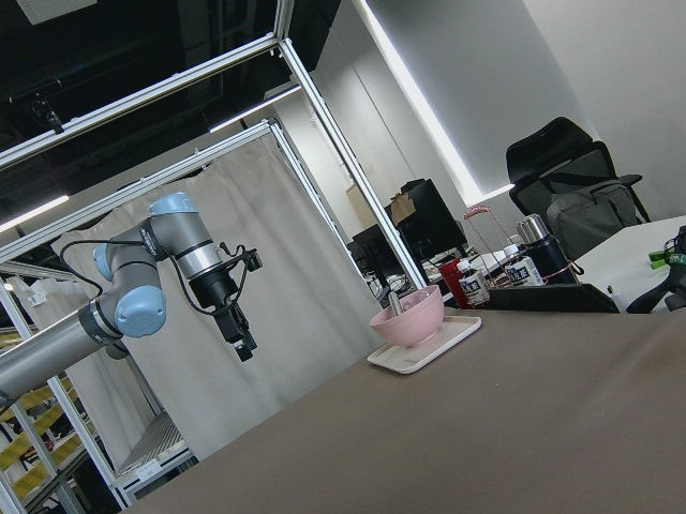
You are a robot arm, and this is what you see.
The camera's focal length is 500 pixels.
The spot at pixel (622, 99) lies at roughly 283.1 centimetres from the camera.
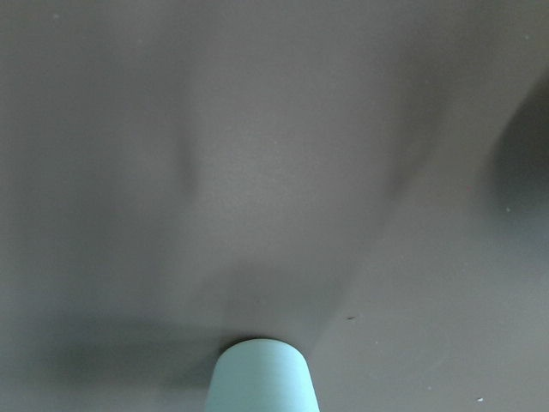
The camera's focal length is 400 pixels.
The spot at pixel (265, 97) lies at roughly 16.4 centimetres from the camera.
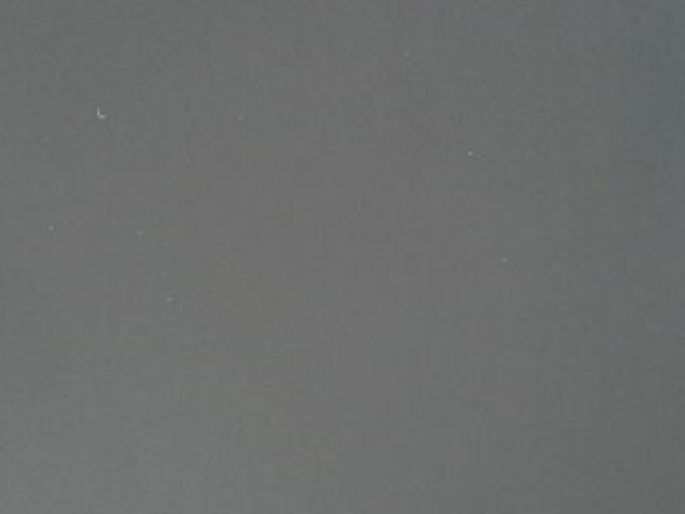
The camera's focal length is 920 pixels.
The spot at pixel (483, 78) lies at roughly 31.4 centimetres from the camera.
